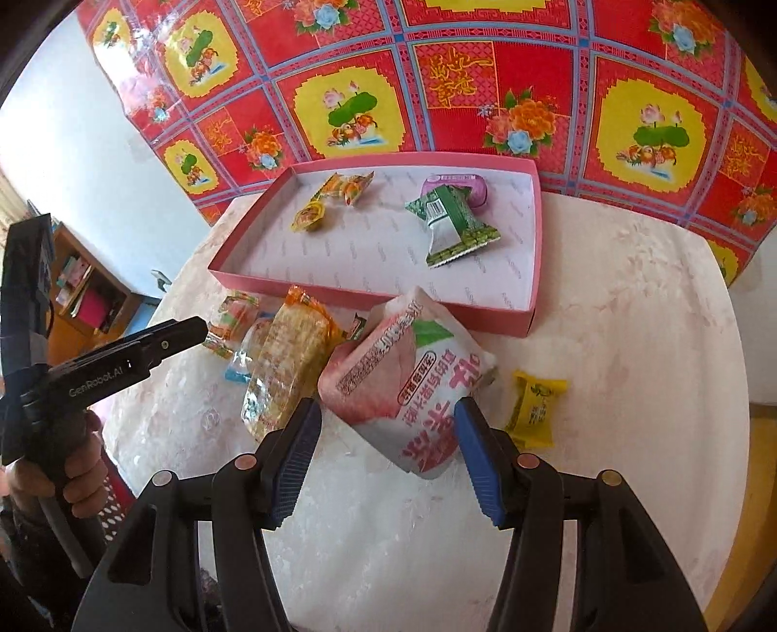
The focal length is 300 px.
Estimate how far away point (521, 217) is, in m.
0.225
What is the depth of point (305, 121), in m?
0.256
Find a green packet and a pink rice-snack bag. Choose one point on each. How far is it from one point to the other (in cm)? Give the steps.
Green packet: pixel (460, 233), depth ≈ 20.1 cm
Pink rice-snack bag: pixel (395, 385), depth ≈ 12.4 cm
Offset across the image ≈ 10.2 cm
Depth offset = 20.1 − 12.4 = 7.7 cm
Distance = √(offset across the image² + depth offset²) = √(10.2² + 7.7²) = 12.8 cm
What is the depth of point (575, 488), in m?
0.061
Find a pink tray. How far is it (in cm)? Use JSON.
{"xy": [365, 257], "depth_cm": 24.1}
